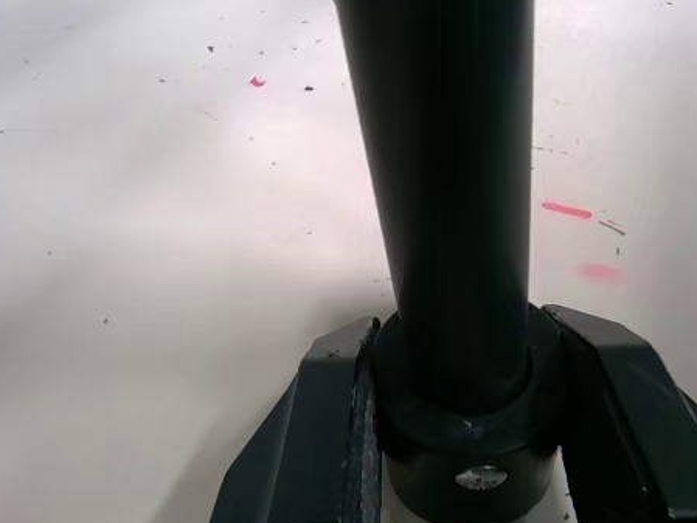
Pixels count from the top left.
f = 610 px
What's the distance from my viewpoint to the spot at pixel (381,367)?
82mm
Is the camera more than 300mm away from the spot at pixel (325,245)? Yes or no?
no
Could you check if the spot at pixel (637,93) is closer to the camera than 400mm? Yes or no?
yes
